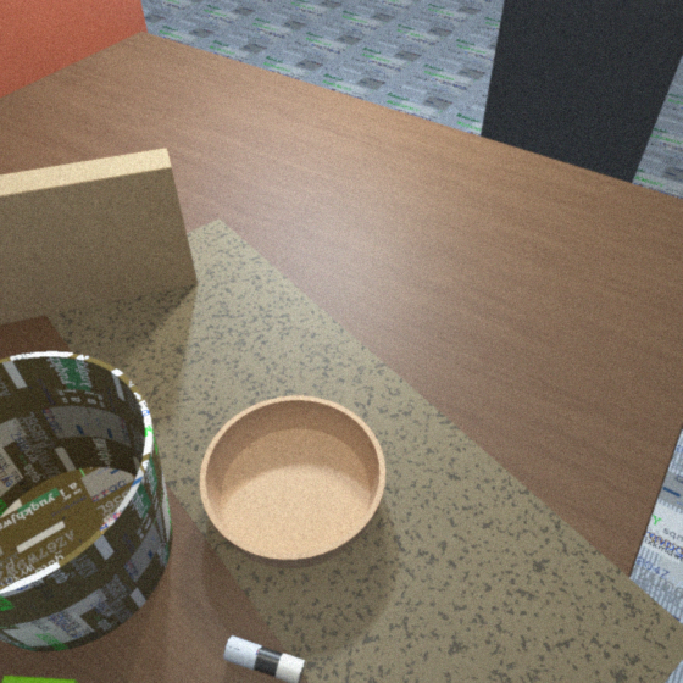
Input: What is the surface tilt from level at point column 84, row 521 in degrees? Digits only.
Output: 0
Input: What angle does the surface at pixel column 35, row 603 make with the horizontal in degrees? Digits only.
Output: 85
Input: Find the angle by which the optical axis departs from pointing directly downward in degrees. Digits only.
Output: 42
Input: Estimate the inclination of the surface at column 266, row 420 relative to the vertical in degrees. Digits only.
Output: 13
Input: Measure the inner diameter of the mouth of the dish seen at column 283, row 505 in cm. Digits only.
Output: 13
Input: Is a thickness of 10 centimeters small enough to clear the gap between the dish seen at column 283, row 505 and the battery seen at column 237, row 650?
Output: no
